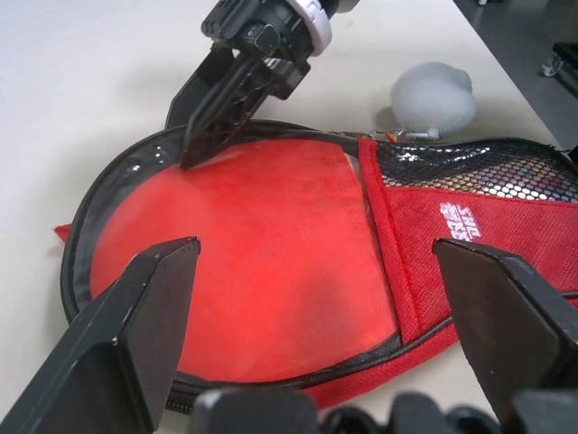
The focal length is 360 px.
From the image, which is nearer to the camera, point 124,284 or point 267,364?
point 124,284

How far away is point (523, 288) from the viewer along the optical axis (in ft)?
0.22

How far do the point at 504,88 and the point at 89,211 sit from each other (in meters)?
0.36

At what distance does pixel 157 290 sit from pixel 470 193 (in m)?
0.20

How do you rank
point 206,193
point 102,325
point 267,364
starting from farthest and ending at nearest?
point 206,193 > point 267,364 > point 102,325

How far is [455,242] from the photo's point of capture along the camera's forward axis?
95mm

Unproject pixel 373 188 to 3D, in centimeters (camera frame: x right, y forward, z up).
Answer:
(5.3, 21.1, 2.0)

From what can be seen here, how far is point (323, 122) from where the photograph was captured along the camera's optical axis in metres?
0.29

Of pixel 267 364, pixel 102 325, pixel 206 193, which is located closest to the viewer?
pixel 102 325

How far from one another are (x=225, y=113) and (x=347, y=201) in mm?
89

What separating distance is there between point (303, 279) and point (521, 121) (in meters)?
0.25

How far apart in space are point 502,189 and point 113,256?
0.22m

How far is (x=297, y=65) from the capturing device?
21.5cm

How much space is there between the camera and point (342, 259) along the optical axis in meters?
0.19

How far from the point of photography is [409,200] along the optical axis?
0.20 m

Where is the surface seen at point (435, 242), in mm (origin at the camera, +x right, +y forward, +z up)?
(45, 105, -6)

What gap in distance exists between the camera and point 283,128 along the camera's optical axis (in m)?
0.24

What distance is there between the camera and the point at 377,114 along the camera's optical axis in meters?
0.29

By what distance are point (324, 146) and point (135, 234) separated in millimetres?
129

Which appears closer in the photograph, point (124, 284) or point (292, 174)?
point (124, 284)

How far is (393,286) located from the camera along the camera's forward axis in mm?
172

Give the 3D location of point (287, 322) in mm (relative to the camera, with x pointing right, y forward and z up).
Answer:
(2, 164, -46)

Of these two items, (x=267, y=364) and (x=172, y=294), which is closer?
(x=172, y=294)
